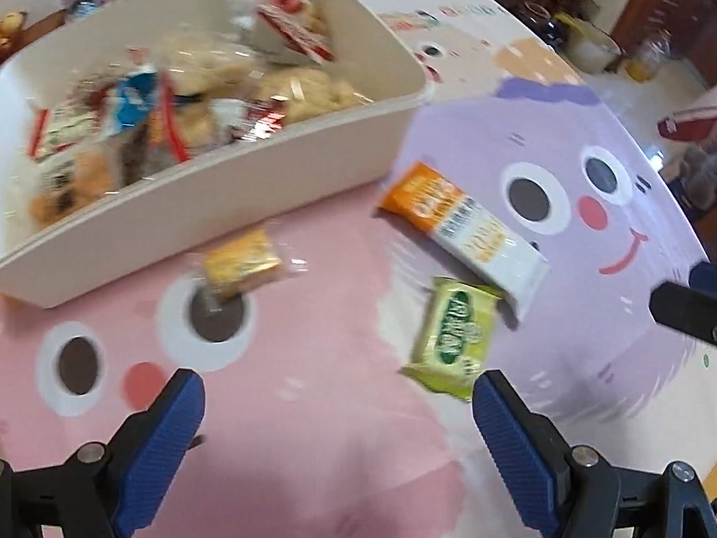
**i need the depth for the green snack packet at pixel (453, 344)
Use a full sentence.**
The estimated depth of the green snack packet at pixel (453, 344) from the camera is 0.215 m.

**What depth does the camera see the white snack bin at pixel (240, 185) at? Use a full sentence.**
The camera's distance to the white snack bin at pixel (240, 185) comes out to 0.205 m.

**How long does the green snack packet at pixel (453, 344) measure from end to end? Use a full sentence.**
Measured end to end, the green snack packet at pixel (453, 344) is approximately 0.068 m.

